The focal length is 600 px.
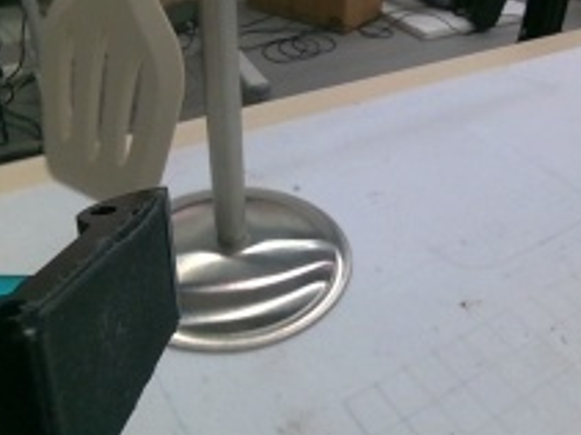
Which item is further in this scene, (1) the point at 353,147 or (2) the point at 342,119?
(2) the point at 342,119

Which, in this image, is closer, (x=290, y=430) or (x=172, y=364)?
(x=290, y=430)

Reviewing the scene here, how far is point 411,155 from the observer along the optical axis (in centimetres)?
48.2

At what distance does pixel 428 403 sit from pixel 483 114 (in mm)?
328

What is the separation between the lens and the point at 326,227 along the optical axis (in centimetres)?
40.4

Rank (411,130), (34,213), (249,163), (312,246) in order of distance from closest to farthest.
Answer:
(312,246) → (34,213) → (249,163) → (411,130)

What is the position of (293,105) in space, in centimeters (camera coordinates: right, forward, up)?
(0.4, 55.4, 10.4)

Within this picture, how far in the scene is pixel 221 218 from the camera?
36.0 centimetres

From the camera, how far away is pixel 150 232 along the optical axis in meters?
0.090

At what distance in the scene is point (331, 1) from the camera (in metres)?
2.387

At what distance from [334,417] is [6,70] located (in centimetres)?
204.0

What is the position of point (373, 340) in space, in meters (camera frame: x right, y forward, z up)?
(0.046, 0.332, -0.068)

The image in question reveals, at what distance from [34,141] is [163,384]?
1529 millimetres

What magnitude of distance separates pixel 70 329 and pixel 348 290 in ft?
0.988

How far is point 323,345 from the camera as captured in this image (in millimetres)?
329

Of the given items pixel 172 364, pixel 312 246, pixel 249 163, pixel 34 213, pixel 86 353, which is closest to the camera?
pixel 86 353

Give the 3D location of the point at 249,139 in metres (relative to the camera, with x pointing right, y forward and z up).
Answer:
(-0.033, 0.502, 0.066)

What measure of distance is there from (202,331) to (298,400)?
66mm

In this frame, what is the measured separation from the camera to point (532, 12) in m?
1.495

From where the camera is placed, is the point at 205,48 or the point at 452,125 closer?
the point at 205,48

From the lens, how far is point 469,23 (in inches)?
95.62

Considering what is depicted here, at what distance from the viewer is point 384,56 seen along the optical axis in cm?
222.5

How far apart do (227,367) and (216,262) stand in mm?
69
